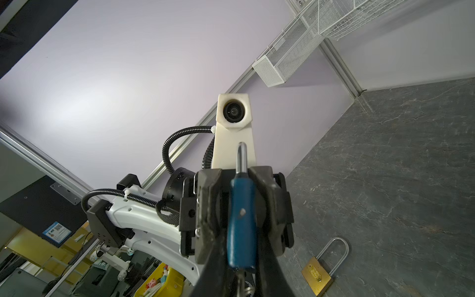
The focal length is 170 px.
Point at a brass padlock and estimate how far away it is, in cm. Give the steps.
Position in the image: (319, 279)
Opposite edges: (309, 285), (345, 240)
Size in pixels = √((345 − 309)² + (285 − 240)²) = 58 px
True size ≈ 11.7 cm
Depth = focal length × true size / size in pixels = 170 × 11.7 / 58 = 34.3 cm
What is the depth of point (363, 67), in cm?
63.6
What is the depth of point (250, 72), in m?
0.640
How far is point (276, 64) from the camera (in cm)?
51.1
